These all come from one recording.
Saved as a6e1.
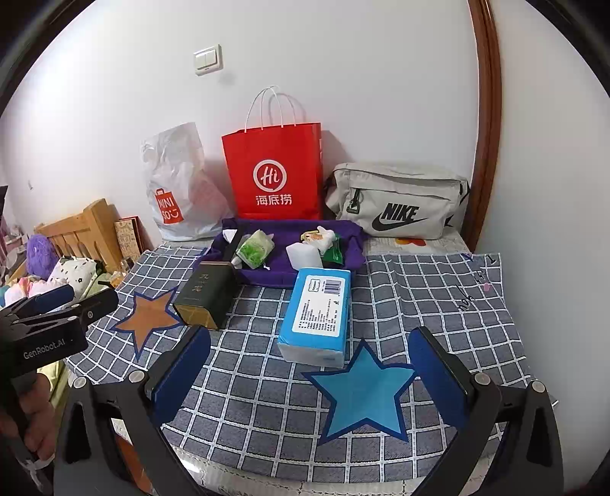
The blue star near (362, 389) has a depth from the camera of 0.277 metres.
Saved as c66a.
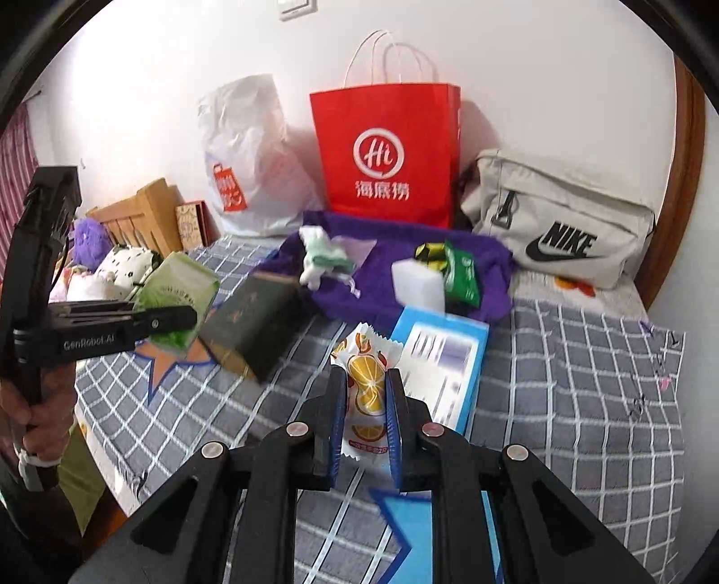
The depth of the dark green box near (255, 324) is 0.274 metres.
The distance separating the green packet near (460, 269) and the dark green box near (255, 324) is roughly 0.261 metres.
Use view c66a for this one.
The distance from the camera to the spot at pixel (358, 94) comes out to 0.332 metres.
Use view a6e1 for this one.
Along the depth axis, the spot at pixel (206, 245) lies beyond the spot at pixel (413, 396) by 0.339 metres.
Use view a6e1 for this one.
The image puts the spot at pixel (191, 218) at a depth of 0.552 metres.
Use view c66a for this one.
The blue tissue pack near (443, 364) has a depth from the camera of 0.224 metres.
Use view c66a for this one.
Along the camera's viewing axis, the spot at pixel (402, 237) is 0.454 metres out.
